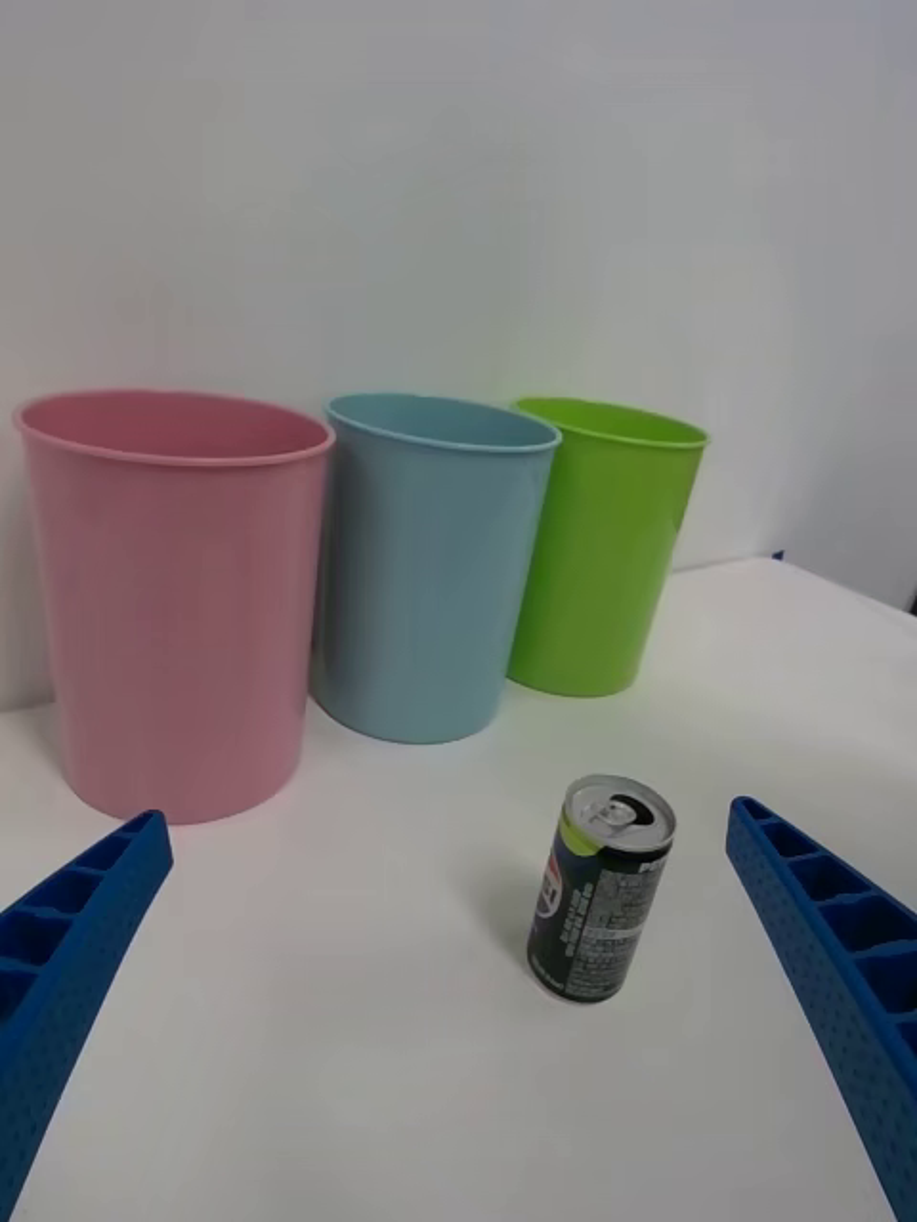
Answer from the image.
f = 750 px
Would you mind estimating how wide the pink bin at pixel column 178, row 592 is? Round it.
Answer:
Approximately 14 centimeters
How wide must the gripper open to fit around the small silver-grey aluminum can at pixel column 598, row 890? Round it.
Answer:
Approximately 5 centimeters
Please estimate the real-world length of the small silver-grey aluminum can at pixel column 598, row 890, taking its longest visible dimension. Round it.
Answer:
Approximately 11 centimeters
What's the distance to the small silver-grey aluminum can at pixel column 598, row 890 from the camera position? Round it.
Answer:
Approximately 34 centimeters
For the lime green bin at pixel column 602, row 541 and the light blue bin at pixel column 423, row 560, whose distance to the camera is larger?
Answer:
The lime green bin
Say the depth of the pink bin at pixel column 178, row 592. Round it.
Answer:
Approximately 38 centimeters
